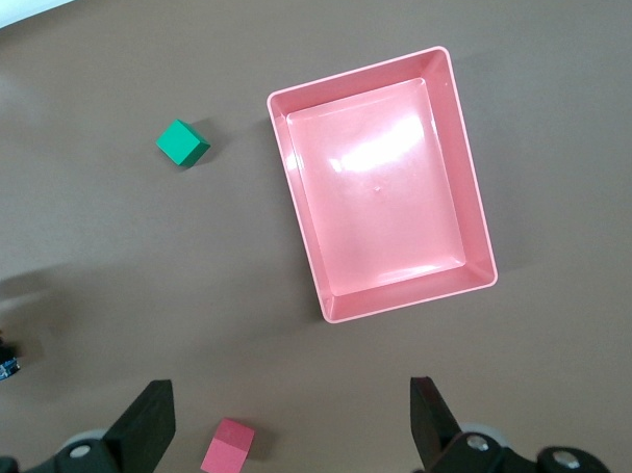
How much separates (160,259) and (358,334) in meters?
0.35

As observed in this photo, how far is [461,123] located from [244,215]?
348mm

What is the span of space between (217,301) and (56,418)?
369 mm

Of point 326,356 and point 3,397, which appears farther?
point 3,397

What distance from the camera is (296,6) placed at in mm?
602

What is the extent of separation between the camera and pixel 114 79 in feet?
2.07

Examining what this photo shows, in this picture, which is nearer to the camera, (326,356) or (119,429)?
(119,429)

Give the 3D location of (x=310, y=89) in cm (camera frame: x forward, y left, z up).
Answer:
(54.1, 0.7, 19.7)

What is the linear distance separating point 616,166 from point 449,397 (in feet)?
1.46

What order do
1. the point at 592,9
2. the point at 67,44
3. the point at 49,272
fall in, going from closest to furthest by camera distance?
1. the point at 592,9
2. the point at 67,44
3. the point at 49,272

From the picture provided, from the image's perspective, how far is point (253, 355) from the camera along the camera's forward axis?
2.207ft

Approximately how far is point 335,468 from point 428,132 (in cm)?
58.0

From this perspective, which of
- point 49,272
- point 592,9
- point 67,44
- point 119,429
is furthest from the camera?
point 49,272

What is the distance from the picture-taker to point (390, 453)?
678 mm

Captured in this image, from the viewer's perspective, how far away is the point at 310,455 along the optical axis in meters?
0.69

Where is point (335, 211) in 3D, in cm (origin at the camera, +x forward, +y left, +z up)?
(63.7, -3.1, 3.9)

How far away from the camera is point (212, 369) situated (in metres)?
0.68

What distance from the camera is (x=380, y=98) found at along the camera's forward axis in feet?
2.00

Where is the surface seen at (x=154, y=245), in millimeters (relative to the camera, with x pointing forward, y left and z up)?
(661, 264, -15)

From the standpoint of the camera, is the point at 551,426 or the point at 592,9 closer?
the point at 592,9

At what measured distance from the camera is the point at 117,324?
68.1 centimetres

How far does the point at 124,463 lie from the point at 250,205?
545 millimetres

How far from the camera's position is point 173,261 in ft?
2.17
